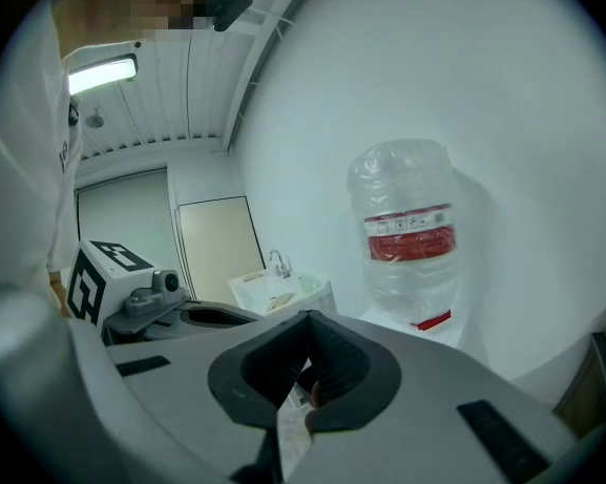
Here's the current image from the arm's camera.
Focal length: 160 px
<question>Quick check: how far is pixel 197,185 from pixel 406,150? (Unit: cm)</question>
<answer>Roughly 253.3 centimetres in a straight line.</answer>
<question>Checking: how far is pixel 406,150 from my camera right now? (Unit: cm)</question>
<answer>It's about 25.8 centimetres away.</answer>
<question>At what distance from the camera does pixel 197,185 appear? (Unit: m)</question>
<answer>Around 1.986 metres.</answer>
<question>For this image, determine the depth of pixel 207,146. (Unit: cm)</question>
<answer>That's 206.4 centimetres.</answer>
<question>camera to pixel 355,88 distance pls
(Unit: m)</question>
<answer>It's roughly 0.479 metres from the lens.</answer>
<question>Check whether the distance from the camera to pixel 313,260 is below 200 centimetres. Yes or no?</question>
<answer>yes</answer>
